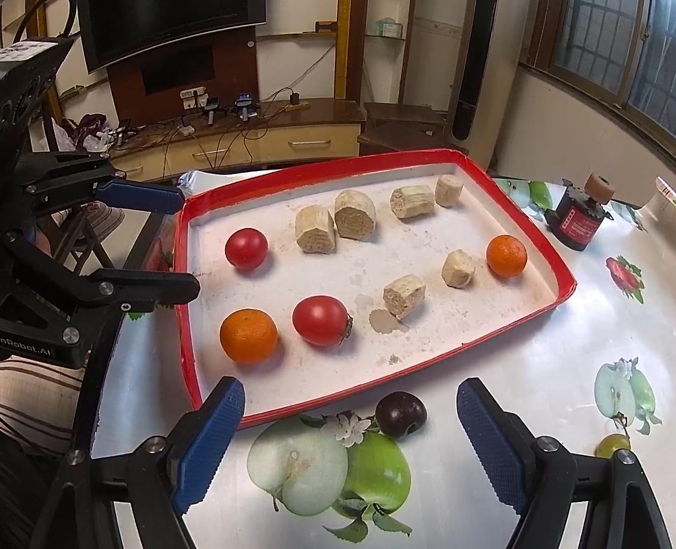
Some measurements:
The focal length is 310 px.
- which nearer point column 398, row 162 or point column 107, row 172: point column 107, row 172
- which nearer point column 246, row 327 or point column 390, row 191: point column 246, row 327
- which nearer point column 146, row 417 or point column 432, row 89: point column 146, row 417
- point column 440, row 38 camera depth: 1538 millimeters
- point column 440, row 38–point column 432, row 89 distance: 393 millimeters
